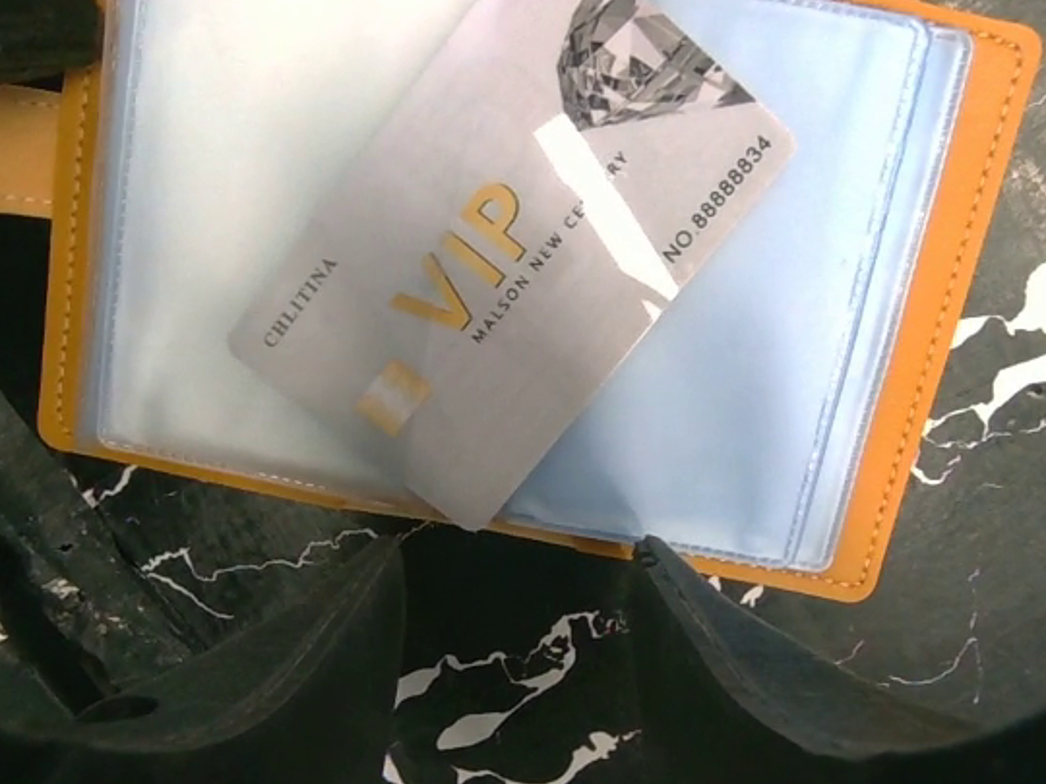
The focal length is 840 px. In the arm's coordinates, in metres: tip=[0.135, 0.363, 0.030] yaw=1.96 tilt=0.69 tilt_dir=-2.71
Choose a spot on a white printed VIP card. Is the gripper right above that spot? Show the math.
White printed VIP card: at (572, 157)
Going straight down, the gripper lands at: (515, 540)
Gap right in the image ~ 0.009 m
Gap up in the image ~ 0.068 m
Image right, in the arm's axes = (cos(yaw), sin(yaw)) = (cos(1.96), sin(1.96)) = (-0.379, 0.925)
Image up, in the arm's axes = (-sin(yaw), cos(yaw)) = (-0.925, -0.379)
Move = gap right * image right + gap up * image up = 0.009 * (-0.379, 0.925) + 0.068 * (-0.925, -0.379) = (-0.066, -0.017) m
Goal = tip + move = (0.135, 0.363) + (-0.066, -0.017) = (0.069, 0.346) m
Length of the move = sqrt((-0.066)**2 + (-0.017)**2) = 0.068 m
Lined up (within 0.02 m)? 0.068 >= 0.02, so no
